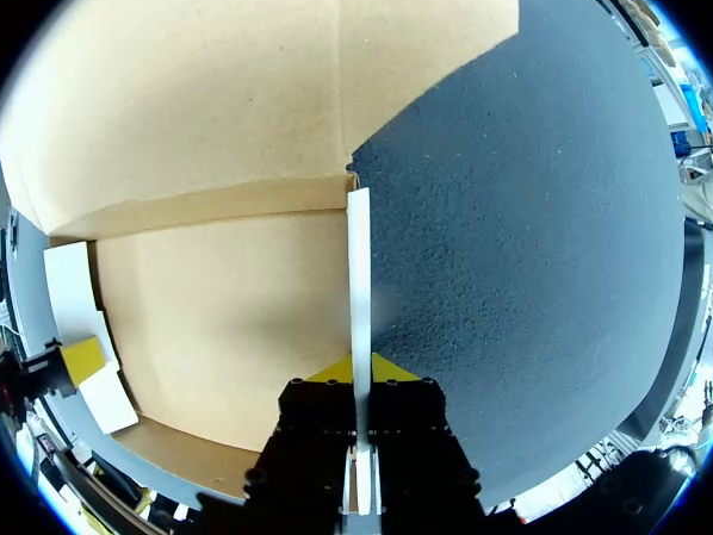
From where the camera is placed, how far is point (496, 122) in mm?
93

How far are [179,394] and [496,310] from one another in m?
0.191

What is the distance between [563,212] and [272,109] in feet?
0.510

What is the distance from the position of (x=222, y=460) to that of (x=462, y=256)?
0.616ft

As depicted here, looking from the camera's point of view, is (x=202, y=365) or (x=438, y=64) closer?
(x=438, y=64)

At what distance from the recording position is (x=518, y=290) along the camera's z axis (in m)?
0.105

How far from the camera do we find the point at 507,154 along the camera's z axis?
95mm

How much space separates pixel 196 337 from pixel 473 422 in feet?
0.536

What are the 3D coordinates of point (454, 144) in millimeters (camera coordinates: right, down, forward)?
(43, -54, 95)

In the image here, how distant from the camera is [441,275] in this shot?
104 mm

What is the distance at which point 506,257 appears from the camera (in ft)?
0.336

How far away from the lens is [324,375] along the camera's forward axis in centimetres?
8.6

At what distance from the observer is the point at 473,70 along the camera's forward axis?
89mm

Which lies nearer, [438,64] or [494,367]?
[438,64]

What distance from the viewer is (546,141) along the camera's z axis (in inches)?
3.70

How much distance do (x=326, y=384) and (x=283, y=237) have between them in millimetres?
60

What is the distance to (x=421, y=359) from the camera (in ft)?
0.358

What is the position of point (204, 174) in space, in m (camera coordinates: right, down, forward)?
(-0.072, -0.043, 0.097)

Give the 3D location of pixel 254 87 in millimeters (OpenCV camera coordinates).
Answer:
(-50, -86, 90)
